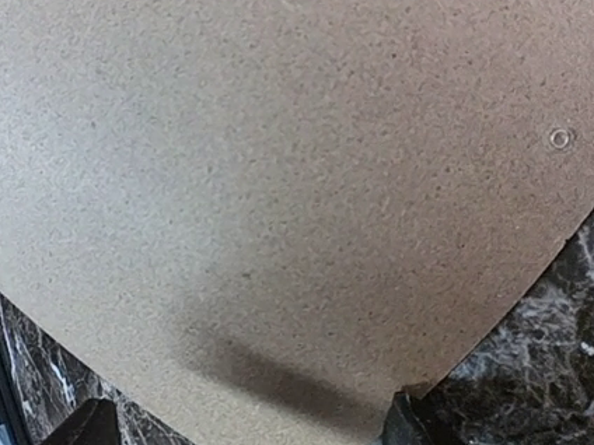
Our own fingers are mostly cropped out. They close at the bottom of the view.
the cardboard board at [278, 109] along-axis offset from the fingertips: 3.9 cm.
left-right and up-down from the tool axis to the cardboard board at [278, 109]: Right: 0.6 cm / up: 5.6 cm.
